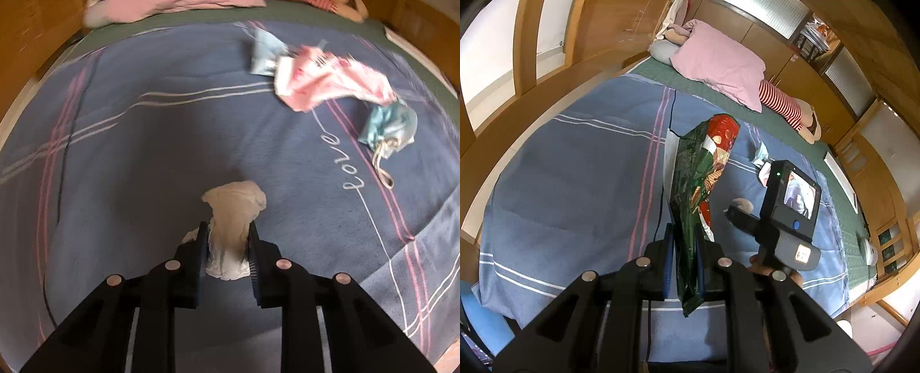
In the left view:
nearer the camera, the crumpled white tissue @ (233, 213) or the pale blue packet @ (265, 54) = crumpled white tissue
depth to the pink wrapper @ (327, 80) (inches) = 6
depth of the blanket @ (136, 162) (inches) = 6
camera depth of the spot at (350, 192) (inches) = 6
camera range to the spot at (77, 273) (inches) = 4
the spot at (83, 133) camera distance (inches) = 7
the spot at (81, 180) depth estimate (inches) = 6
